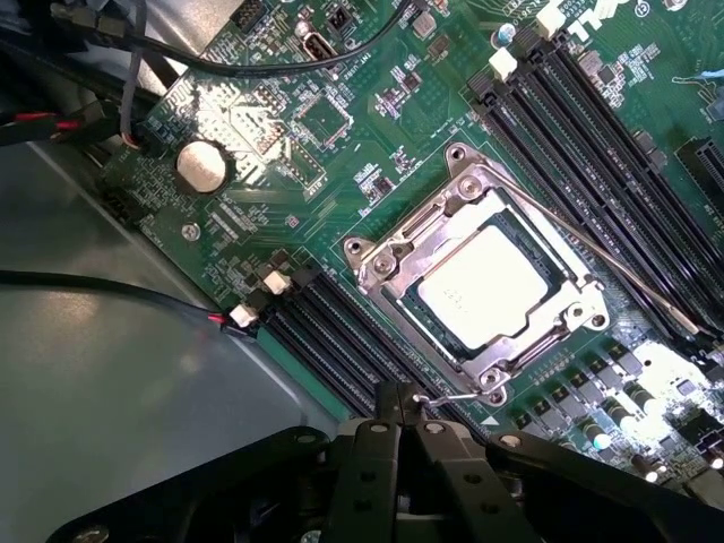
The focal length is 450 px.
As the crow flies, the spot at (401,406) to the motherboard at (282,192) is 10.1 centimeters.
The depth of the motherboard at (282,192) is 18.5 centimeters.
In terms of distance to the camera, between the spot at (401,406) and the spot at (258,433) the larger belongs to the spot at (258,433).
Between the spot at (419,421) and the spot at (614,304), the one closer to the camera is the spot at (419,421).
